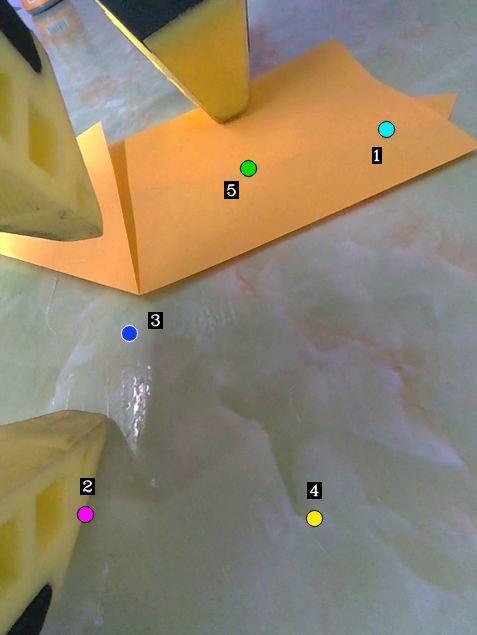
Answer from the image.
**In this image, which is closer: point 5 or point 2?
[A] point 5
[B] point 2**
[B]

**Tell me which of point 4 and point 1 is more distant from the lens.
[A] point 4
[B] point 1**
[B]

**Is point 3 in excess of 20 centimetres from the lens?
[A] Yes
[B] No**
[B]

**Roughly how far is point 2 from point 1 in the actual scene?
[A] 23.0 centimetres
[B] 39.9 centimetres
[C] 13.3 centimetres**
[C]

